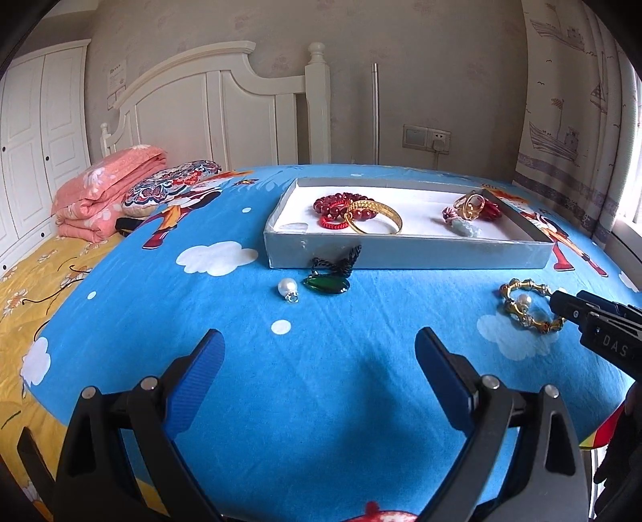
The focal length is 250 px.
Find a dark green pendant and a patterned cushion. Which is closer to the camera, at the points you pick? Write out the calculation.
Dark green pendant: pixel (324, 283), depth ≈ 18.1 cm
Patterned cushion: pixel (161, 187), depth ≈ 59.6 cm
Comparison: 18.1 < 59.6
Closer to the camera: dark green pendant
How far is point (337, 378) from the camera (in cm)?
12.2
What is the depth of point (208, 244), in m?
0.249
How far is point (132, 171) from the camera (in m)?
0.811
